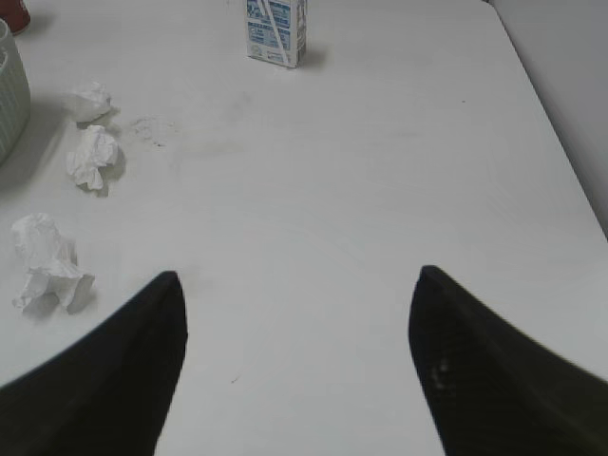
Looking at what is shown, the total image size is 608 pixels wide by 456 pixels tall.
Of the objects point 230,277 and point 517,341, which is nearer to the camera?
point 517,341

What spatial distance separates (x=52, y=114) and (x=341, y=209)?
1.029ft

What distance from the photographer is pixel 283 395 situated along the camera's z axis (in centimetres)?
31.0

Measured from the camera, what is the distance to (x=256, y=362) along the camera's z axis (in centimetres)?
32.3

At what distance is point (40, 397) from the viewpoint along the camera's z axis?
0.068 metres

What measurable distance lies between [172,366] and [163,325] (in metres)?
0.013

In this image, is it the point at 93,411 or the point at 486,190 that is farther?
the point at 486,190

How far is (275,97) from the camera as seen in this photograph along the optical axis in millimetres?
498

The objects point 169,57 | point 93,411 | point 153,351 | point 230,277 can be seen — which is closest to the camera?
point 93,411

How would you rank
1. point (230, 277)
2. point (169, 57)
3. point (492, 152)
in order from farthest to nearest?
point (169, 57) > point (492, 152) > point (230, 277)

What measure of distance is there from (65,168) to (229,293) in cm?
20.8

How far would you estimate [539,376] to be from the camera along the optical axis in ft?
0.239

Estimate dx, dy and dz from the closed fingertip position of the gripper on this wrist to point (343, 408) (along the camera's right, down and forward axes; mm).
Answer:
(25, 103, 184)

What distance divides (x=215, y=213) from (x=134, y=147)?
11.7 centimetres

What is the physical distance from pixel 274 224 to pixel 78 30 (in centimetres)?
38.1

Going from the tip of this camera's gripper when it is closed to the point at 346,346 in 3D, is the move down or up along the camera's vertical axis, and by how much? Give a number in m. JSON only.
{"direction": "down", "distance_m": 0.071}

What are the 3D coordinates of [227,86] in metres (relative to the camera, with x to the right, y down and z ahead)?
(-0.086, -0.135, 0.508)

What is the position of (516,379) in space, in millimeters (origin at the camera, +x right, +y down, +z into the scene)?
(32, 26, 72)

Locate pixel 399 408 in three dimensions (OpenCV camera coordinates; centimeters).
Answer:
(6.1, 12.9, 30.6)

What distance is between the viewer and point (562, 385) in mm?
70

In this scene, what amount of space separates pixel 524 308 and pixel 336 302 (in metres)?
0.140

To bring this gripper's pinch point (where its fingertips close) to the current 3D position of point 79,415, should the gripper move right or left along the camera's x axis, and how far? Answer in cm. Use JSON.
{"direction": "left", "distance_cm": 3.0}

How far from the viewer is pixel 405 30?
1.891 feet

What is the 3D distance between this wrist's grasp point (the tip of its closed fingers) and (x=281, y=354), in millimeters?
220

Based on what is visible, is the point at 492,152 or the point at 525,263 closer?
the point at 525,263

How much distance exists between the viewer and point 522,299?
0.355m

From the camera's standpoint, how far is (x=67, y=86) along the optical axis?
506 mm
